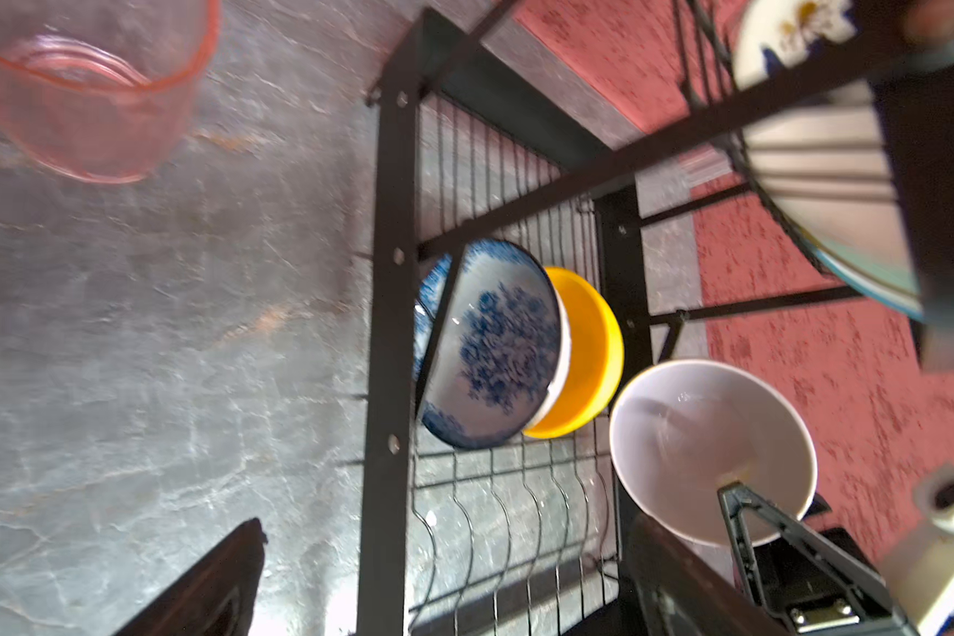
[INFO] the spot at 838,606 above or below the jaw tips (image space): below
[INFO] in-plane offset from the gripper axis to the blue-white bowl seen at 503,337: 0.041 m to the right / 0.029 m down
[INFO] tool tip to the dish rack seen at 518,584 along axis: 0.125 m
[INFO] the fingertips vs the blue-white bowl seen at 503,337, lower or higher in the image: lower
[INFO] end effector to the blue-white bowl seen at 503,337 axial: 0.157 m
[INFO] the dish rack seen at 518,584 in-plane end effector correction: 0.062 m to the right / 0.231 m down
